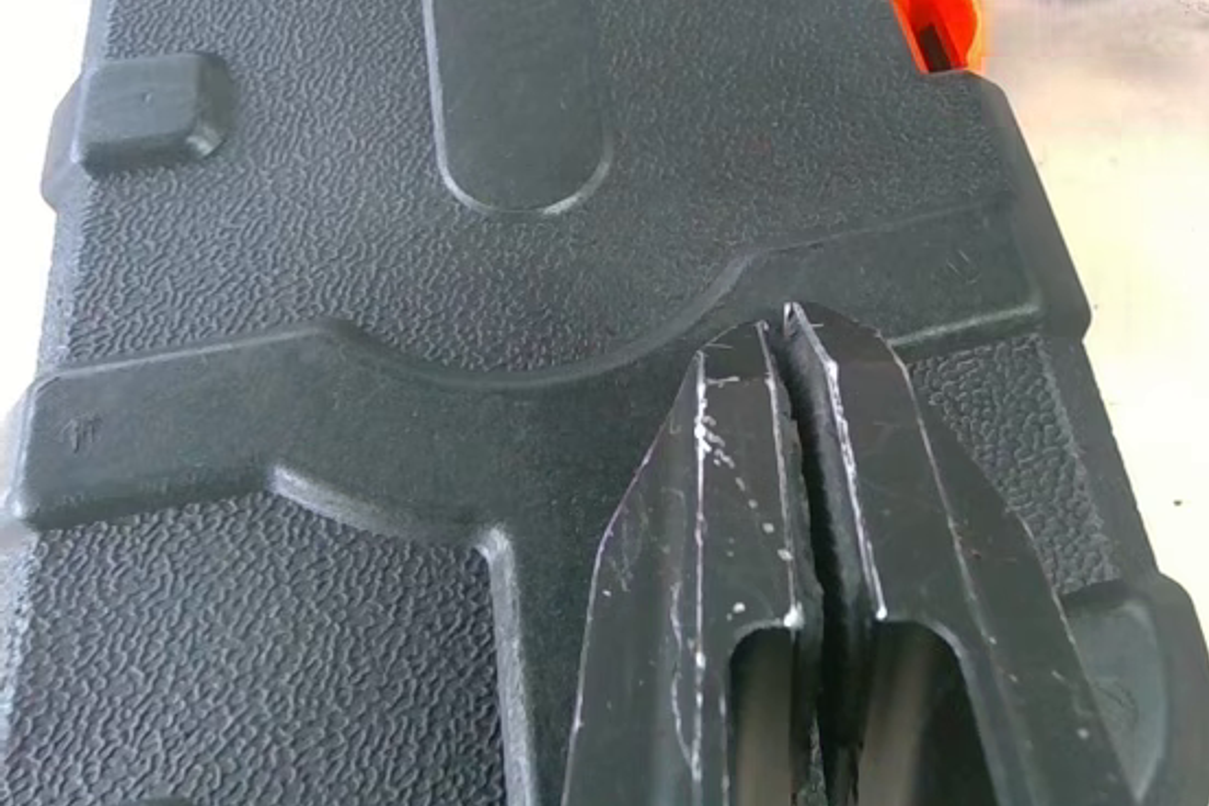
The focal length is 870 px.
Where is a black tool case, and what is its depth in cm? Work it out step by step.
Location: (498, 93)
Endpoints: (49, 302), (1085, 302)
Size in the image = 1085 - 49 = 1036 px
Real size ≈ 13.2 cm
Depth = focal length · real size / size in the image = 870 · 13.2 / 1036 = 11.1 cm
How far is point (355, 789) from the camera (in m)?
0.088
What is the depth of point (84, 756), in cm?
9.1
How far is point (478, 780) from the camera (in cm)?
8.8
